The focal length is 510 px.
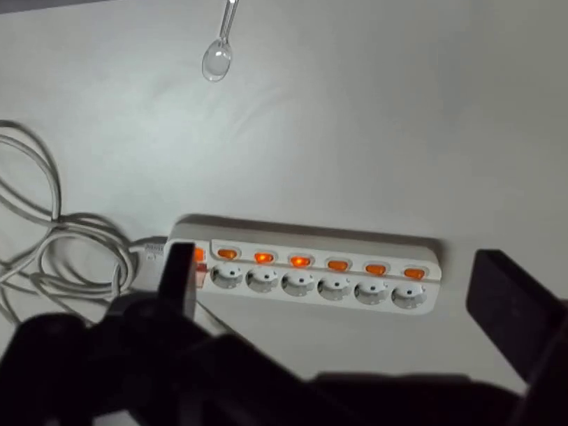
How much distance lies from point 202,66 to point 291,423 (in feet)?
1.570

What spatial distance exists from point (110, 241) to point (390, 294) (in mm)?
343

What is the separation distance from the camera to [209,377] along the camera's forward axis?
8.7cm

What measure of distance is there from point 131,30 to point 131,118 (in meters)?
0.094

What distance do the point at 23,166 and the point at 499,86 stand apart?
0.522 metres

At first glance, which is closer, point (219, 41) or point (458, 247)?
point (219, 41)

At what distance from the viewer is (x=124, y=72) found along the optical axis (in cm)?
51.7

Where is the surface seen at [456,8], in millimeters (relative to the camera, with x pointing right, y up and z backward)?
(153, 184, -472)

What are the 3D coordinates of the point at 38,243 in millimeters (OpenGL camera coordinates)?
(-319, -40, -642)

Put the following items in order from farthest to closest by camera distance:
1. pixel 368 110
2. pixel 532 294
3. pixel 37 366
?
pixel 368 110, pixel 532 294, pixel 37 366

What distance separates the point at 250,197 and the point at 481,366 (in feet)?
1.274

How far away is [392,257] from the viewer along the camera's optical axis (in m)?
0.582

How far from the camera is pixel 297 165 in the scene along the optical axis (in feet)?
1.855

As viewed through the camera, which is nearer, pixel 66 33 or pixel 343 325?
pixel 66 33

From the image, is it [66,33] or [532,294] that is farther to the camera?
[66,33]

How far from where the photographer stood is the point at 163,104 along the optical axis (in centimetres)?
53.4

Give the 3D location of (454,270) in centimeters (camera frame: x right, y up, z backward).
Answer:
(20.0, -6.8, -62.6)

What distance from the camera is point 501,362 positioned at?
700 mm

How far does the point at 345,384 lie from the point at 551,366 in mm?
36

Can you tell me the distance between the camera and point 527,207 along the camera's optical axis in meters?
0.576

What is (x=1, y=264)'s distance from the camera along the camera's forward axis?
2.174 feet

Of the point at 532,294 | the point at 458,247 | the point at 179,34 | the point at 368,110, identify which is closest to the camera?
the point at 532,294

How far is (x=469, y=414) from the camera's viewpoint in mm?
91
